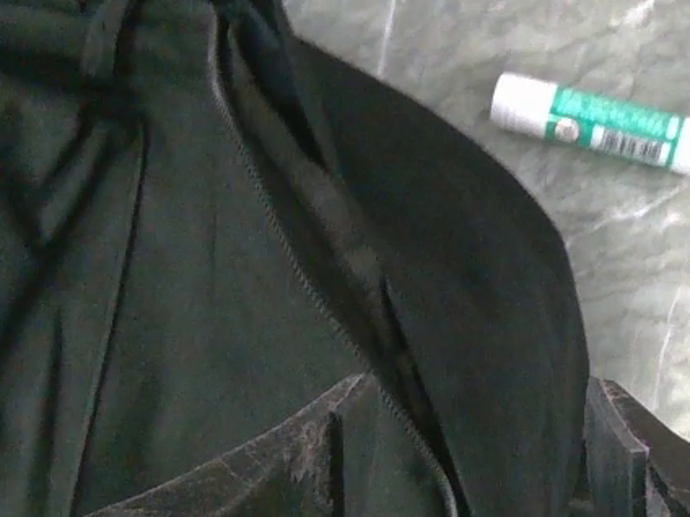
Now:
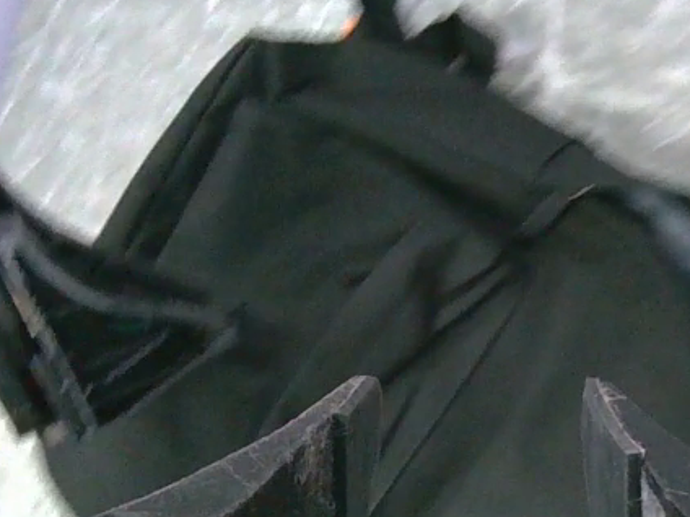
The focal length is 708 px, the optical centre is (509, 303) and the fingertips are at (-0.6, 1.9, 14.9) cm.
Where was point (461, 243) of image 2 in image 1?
[20, 112]
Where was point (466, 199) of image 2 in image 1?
out of view
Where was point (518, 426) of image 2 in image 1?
[188, 314]
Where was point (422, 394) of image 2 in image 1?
[71, 325]
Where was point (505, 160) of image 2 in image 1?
out of view
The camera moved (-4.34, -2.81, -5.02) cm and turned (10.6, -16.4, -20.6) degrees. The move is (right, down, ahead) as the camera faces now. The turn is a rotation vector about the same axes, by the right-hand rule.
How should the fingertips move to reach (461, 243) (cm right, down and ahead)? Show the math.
Same point in image 1: (20, 112)
Lens distortion: small
With the camera's turn undone = (20, 112) rotated by (-10.6, 16.4, 20.6) degrees = (344, 160)
Shift in x = 344 − 461 = -117 px
Pixels from centre = 344 − 509 = -165 px
Depth = (focal length × move right − pixels from centre × move ahead) ÷ shift = (708 × (-4.34) − (-165) × (-5.02)) ÷ (-117) = (-3072.72 − 828.3) ÷ (-117) = -3901.02 ÷ (-117) = 33.3 cm
Right of the camera = (x − centre x) × depth ÷ focal length = (461 − 509) × 33.3 ÷ 708 = -2.3 cm
Down from the camera = (y − centre y) × depth ÷ focal length = (243 − 303) × 33.3 ÷ 708 = -2.8 cm
Offset = (right, down, depth) − fingertips = (-2.3, -2.8, 33.3) − (-0.6, 1.9, 14.9) = (-1.7, -4.7, 18.4) cm
Between the fingers? no
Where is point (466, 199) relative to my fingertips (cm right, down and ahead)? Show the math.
Same point in image 1: out of view, so can't triangulate
Estimated depth ≈ 33.1 cm
Right of the camera = (x − centre x) × depth ÷ focal length = (466 − 509) × 33.1 ÷ 708 = -2.0 cm
Down from the camera = (y − centre y) × depth ÷ focal length = (199 − 303) × 33.1 ÷ 708 = -4.9 cm
Offset = (right, down, depth) − fingertips = (-2.0, -4.9, 33.1) − (-0.6, 1.9, 14.9) = (-1.4, -6.8, 18.2) cm
Between the fingers? no
